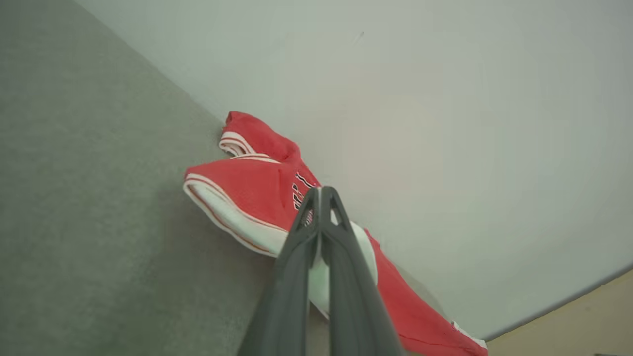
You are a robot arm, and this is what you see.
Let me know the depth of the surface at <497, 107>. Measure in metres.
0.529

Camera distance of the surface at <82, 222>? Measure in metres.
0.134

distance the surface at <419, 33> and the surface at <157, 32>
Measure in metres.
0.467

Estimate how far from the lens the surface at <400, 98> is. Measure in metres.
0.502

At what distance from the camera does the surface at <435, 237> appear? Measure in metres.
0.717

